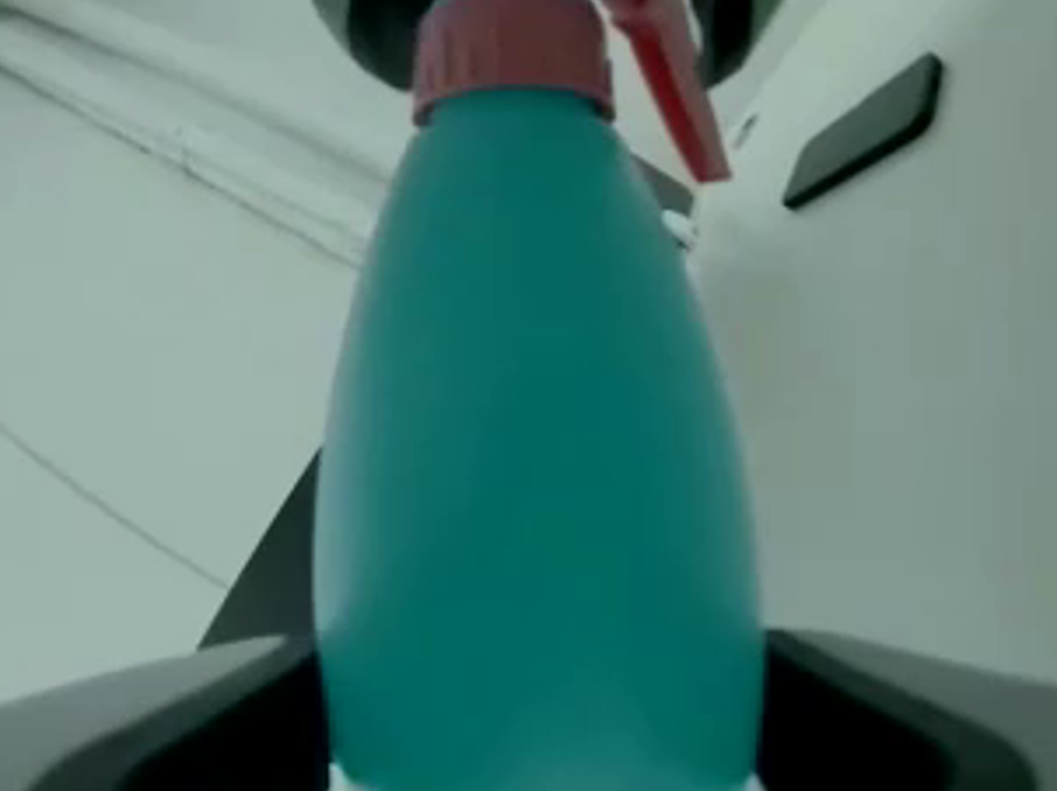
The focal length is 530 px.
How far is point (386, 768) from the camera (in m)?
0.07
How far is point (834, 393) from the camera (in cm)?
26.4
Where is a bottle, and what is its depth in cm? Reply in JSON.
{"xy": [537, 575], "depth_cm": 6.8}
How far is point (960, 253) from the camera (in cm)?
21.1
